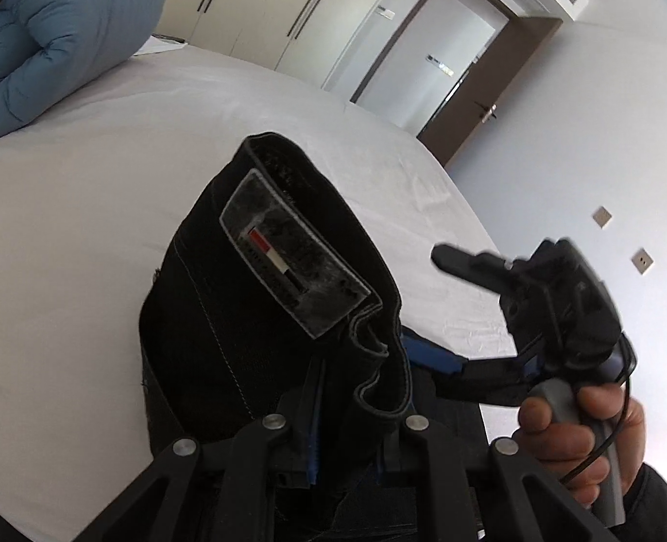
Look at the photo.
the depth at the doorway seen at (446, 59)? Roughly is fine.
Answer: 277 cm.
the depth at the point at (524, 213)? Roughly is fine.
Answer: 156 cm.
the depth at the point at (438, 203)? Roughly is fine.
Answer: 80 cm.
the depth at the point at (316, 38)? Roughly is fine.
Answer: 183 cm.
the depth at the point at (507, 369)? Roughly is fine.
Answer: 18 cm.
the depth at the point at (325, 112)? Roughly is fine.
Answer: 98 cm.
